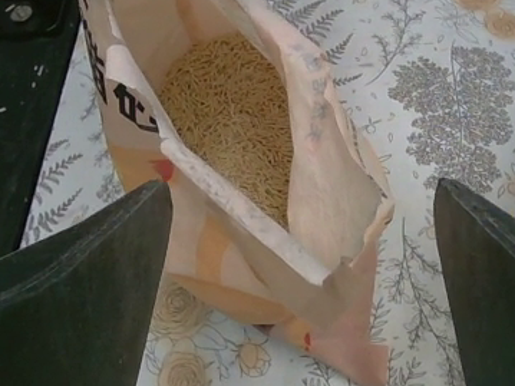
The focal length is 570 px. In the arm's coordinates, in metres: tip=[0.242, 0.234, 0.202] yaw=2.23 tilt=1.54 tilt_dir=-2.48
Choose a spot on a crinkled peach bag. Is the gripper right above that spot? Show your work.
Crinkled peach bag: at (340, 198)
Where the gripper would land: (303, 198)
Error right in the picture ≈ 0.010 m
Error up in the picture ≈ -0.002 m
Picture right, in the arm's axes = (cos(yaw), sin(yaw)) = (cos(2.23), sin(2.23)) = (-0.612, 0.790)
Picture up, in the arm's axes = (-sin(yaw), cos(yaw)) = (-0.790, -0.612)
Move = error right · picture right + error up · picture up = 0.010 · (-0.612, 0.790) + (-0.002) · (-0.790, -0.612) = (-0.005, 0.009) m
Target = tip + move = (0.242, 0.234) + (-0.005, 0.009) = (0.237, 0.243) m
Length of the move = √((-0.005)² + 0.009²) = 0.010 m
Lined up (within 0.02 m)? 0.010 < 0.02, so yes
